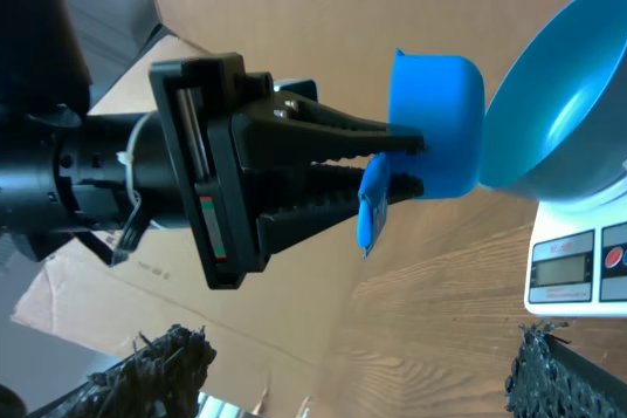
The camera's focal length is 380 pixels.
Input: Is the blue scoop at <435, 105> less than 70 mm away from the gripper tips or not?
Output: nope
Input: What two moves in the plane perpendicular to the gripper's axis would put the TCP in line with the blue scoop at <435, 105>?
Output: 34 mm right, 41 mm up
